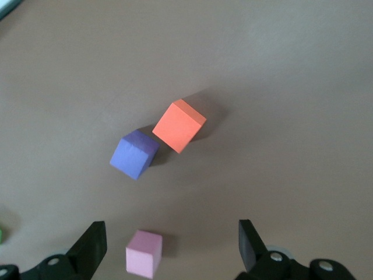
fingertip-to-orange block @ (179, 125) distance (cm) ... 22.0
